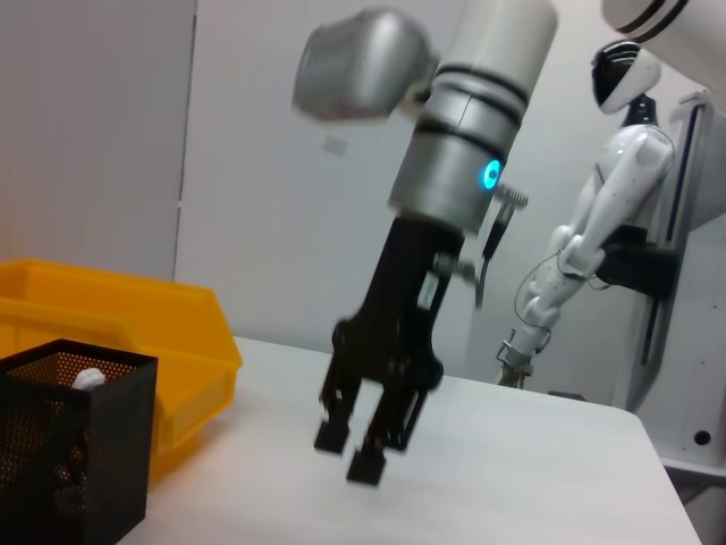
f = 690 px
Give me the range from the camera to the spot at [117, 81]. Use m. Just the number.
=> 0.741
Determine whether the spot at [558, 463] or the pen holder located at [67, 443] is closer to the camera.
=> pen holder located at [67, 443]
the depth at the spot at [675, 278], in m? Just the number.
=> 1.947
In this photo, does the spot at [312, 501] lie less than 0.2 m from the point the shot was taken from? Yes or no?
=> no
The spot at [230, 416] and the spot at [242, 250]: which of them is farther from the lens?
=> spot at [242, 250]
Could you estimate how far the spot at [589, 114] is from the camera, in m? Just the number.
=> 2.395
If I drew a straight line from the pen holder located at [67, 443] to the spot at [558, 463], how long would it be, in m? Just the number.
=> 0.433
Measure how far the spot at [312, 501] and the spot at [675, 278] are from each other. Use m. Just the number.
=> 1.715
